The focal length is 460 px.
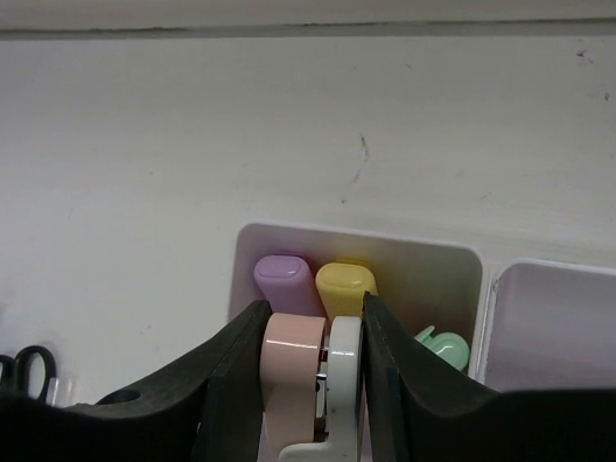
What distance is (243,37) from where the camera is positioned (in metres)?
0.455

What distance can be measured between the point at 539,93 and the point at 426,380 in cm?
32.1

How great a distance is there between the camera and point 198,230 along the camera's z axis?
1.171 feet

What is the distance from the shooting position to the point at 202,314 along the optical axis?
32.1cm

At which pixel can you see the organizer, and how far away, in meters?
(361, 245), 0.170 meters

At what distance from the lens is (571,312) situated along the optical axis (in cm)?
15.5

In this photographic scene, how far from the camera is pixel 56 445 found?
1.64 inches

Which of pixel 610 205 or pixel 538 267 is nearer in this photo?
pixel 538 267

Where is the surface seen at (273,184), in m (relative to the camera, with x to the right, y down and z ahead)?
(-0.026, -0.035, 0.358)

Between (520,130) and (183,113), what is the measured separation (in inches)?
11.21

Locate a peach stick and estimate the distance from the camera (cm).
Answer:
(289, 368), 11.9 cm

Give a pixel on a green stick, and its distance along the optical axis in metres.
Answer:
[446, 348], 0.153 metres

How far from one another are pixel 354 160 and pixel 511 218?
12.1 centimetres

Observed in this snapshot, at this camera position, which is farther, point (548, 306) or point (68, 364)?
point (68, 364)

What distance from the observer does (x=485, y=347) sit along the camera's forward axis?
146 millimetres

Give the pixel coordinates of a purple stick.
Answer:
(281, 281)

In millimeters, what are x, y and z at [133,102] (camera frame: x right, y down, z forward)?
(-166, -123, 452)

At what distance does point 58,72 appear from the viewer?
50.9 cm

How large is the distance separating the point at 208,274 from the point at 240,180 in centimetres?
8.2

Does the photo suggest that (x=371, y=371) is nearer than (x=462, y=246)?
Yes

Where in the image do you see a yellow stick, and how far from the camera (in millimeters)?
(345, 282), 175 millimeters

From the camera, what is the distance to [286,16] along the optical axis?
1.514ft
